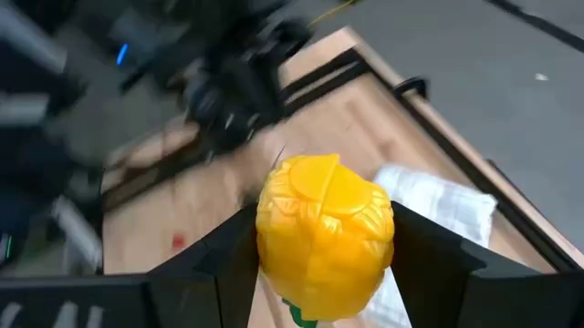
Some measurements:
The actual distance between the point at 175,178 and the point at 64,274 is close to 32 cm.
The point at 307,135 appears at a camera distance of 66 cm.
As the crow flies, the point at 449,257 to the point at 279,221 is 4 cm.
